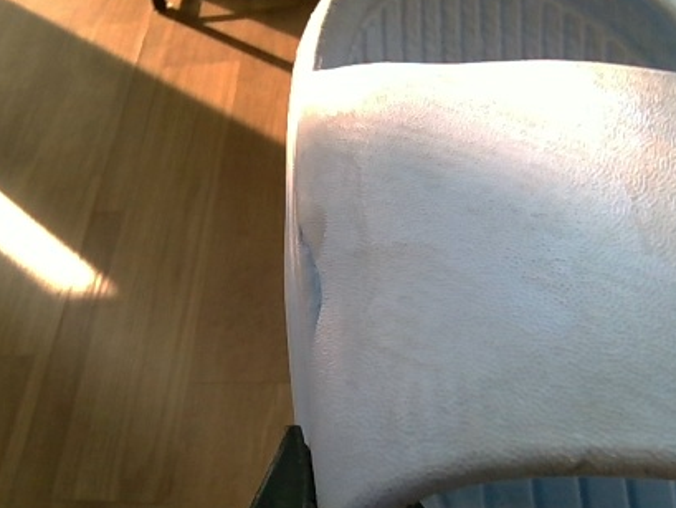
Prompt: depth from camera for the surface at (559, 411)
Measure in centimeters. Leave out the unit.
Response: 7

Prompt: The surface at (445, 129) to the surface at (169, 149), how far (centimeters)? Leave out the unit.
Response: 67

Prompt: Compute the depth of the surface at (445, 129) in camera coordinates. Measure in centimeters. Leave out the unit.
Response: 11

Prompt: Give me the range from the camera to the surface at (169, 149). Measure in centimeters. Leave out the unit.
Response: 74

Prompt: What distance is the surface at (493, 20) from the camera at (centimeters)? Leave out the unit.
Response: 16

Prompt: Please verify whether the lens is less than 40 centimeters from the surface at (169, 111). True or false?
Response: False

